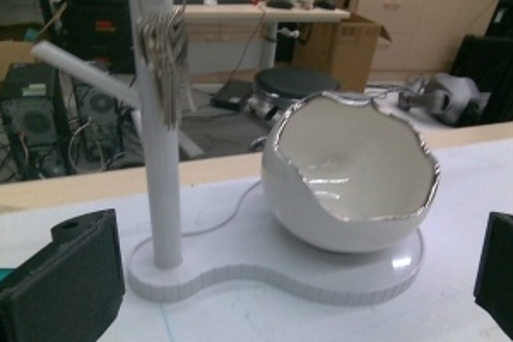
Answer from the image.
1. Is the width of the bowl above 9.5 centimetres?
yes
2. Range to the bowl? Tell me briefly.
From the lens, the bowl is about 34.1 centimetres away.
